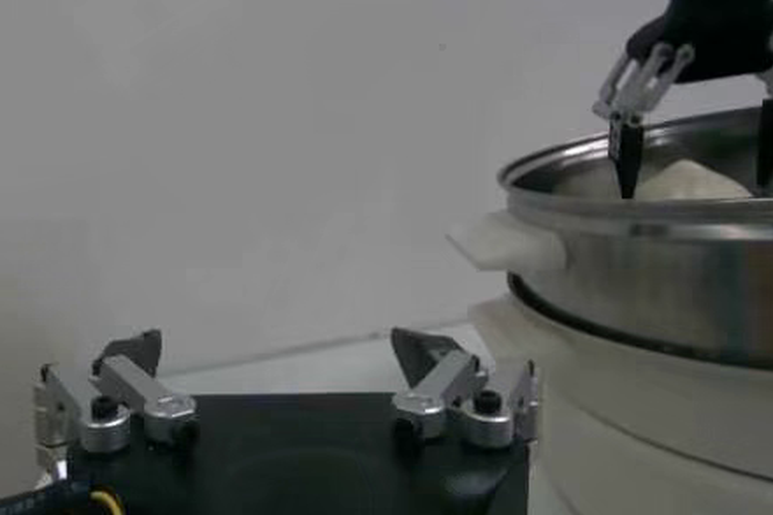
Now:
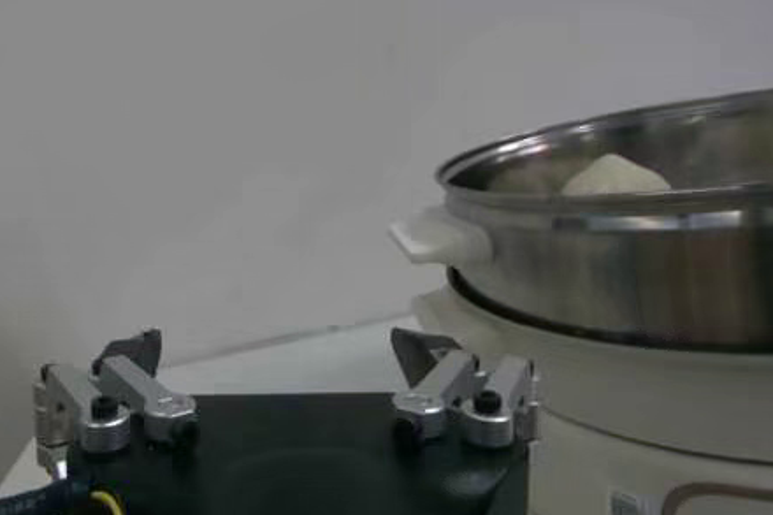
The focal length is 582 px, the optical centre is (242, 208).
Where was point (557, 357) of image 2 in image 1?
[634, 374]
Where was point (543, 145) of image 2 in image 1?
[613, 148]
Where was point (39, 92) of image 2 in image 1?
[81, 89]
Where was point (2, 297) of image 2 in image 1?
[40, 295]
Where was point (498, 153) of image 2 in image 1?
[564, 156]
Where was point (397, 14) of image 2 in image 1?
[447, 13]
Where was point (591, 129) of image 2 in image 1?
[664, 133]
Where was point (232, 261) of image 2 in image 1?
[271, 263]
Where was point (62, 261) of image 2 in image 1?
[100, 259]
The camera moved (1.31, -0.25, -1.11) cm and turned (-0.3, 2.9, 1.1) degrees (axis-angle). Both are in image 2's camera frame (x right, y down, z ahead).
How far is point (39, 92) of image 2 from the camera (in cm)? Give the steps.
Same point in image 1: (81, 89)
Lens distortion: small
With the camera's turn undone = (81, 89) rotated by (0.3, -2.9, -1.1) degrees = (46, 87)
Shift in x = 46 - 39 = 7 px, too small to triangulate
Depth ≈ 67.1 cm
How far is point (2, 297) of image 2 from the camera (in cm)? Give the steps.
Same point in image 1: (40, 295)
Lens distortion: small
With the camera's turn undone = (40, 295) rotated by (0.3, -2.9, -1.1) degrees = (8, 298)
Shift in x = 8 - 2 = 6 px, too small to triangulate
Depth ≈ 71.4 cm
